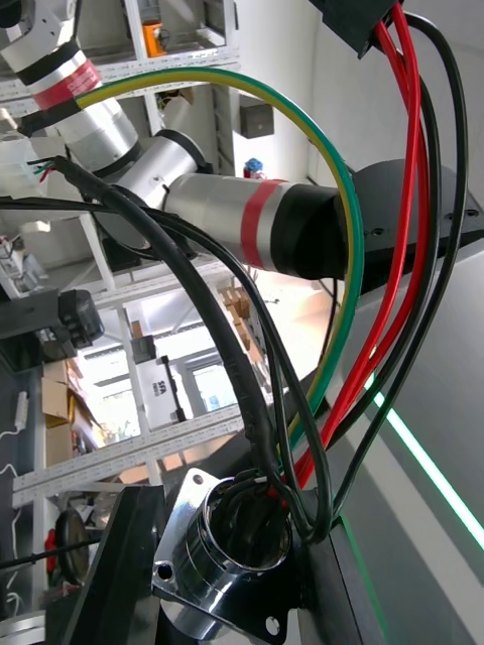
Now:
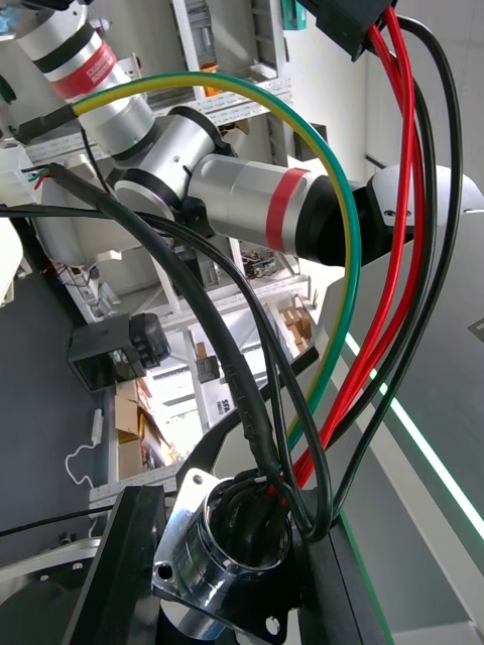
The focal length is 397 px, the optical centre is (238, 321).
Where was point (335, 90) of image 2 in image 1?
[284, 66]
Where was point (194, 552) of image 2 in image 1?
moved
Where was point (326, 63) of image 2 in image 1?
[276, 37]
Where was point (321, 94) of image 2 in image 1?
[270, 68]
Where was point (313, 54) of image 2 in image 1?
[263, 25]
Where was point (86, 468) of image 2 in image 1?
[9, 455]
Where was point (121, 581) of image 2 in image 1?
on the gripper
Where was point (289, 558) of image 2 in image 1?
on the gripper
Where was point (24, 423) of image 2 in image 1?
out of view
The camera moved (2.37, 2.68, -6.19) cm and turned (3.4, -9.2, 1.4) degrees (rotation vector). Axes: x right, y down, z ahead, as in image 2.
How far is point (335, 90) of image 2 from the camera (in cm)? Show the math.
In image 1: (284, 66)
Lens distortion: small
Without the rotation = (284, 66) rotated by (-3.4, 9.2, -1.4) degrees = (341, 89)
Disparity in x = 341 - 335 = 6 px, too small to triangulate
Depth by eye ~ 259.2 cm
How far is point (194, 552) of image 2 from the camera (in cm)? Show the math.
In image 1: it moved, so can't triangulate
Depth by eye ~ 8.4 cm
